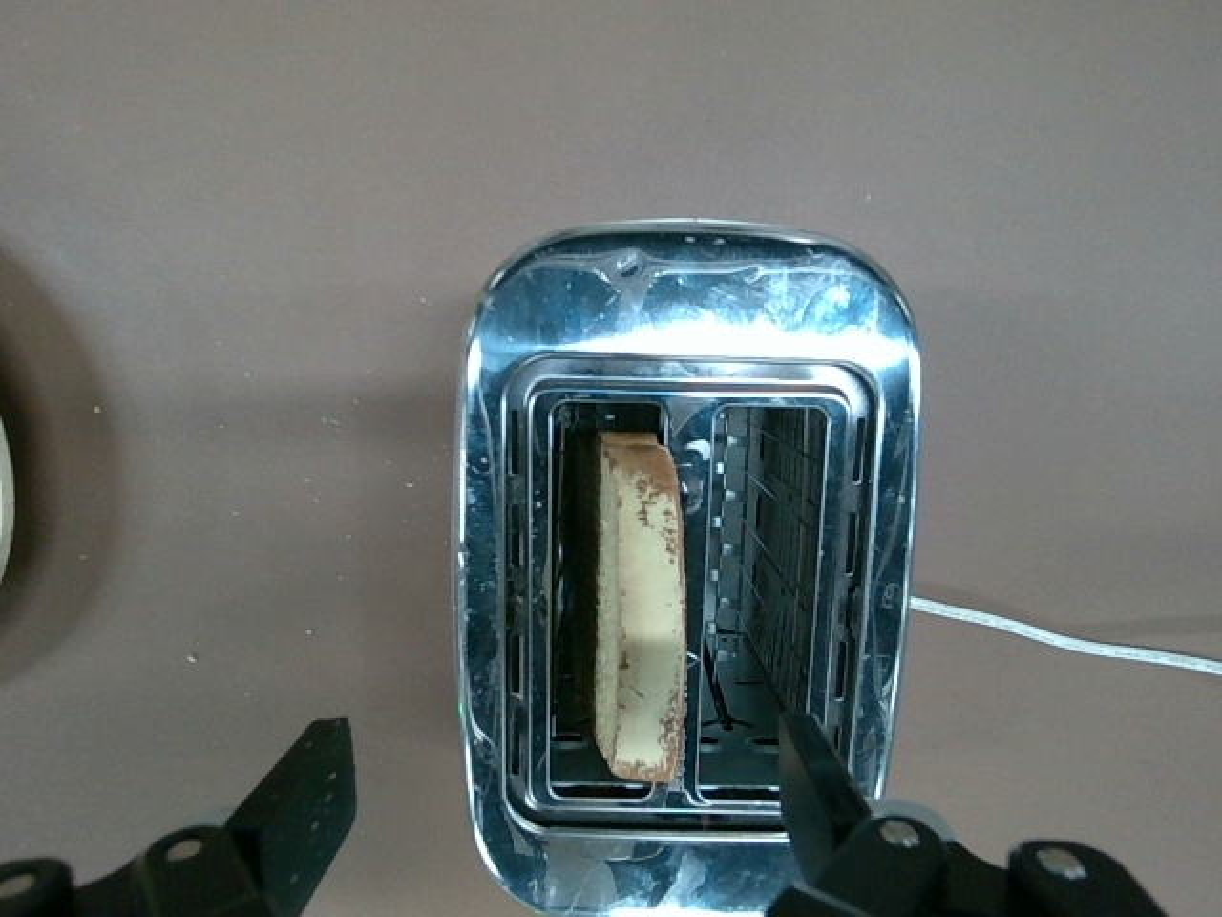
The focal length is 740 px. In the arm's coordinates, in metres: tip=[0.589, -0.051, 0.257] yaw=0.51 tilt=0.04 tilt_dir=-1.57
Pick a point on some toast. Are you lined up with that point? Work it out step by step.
Toast: at (638, 602)
Where the gripper would land: (586, 589)
Offset right in the picture: about 0.016 m
Offset up in the picture: about 0.017 m
Picture right, in the arm's axes = (cos(yaw), sin(yaw)) = (cos(0.51), sin(0.51)) = (0.873, 0.488)
Picture up, in the arm's axes = (-sin(yaw), cos(yaw)) = (-0.488, 0.873)
Move = offset right * picture right + offset up * picture up = 0.016 * (0.873, 0.488) + 0.017 * (-0.488, 0.873) = (0.006, 0.023) m
New position = tip + move = (0.589, -0.051) + (0.006, 0.023) = (0.595, -0.028) m
Distance to move = sqrt(0.006^2 + 0.023^2) = 0.024 m
Lined up (within 0.02 m)? 0.024 >= 0.02, so no
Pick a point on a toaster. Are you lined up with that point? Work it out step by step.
Toaster: at (871, 383)
Where the gripper would land: (586, 589)
Offset right in the picture: about 0.092 m
Offset up in the picture: about 0.073 m
Picture right, in the arm's axes = (cos(yaw), sin(yaw)) = (cos(0.51), sin(0.51)) = (0.873, 0.488)
Picture up, in the arm's axes = (-sin(yaw), cos(yaw)) = (-0.488, 0.873)
Move = offset right * picture right + offset up * picture up = 0.092 * (0.873, 0.488) + 0.073 * (-0.488, 0.873) = (0.045, 0.109) m
New position = tip + move = (0.589, -0.051) + (0.045, 0.109) = (0.634, 0.058) m
Distance to move = sqrt(0.045^2 + 0.109^2) = 0.118 m
Lined up (within 0.02 m)? 0.118 >= 0.02, so no
